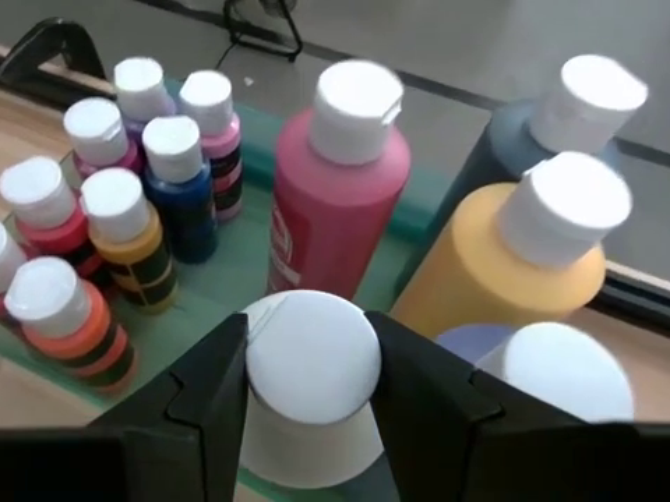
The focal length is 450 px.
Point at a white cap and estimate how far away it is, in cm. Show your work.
Location: (596, 96)
Edge pixels: (556, 85), (615, 132)
Size in pixels = sqrt((615 - 556)^2 + (132 - 85)^2) = 75 px
Real size: about 2.4 cm
Depth = focal length * real size / size in pixels = 450 * 2.4 / 75 = 14.4 cm
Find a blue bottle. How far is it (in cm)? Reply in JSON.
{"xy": [177, 175], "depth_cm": 21.9}
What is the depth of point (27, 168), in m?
0.200
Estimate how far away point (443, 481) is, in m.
0.067
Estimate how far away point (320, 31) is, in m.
1.797
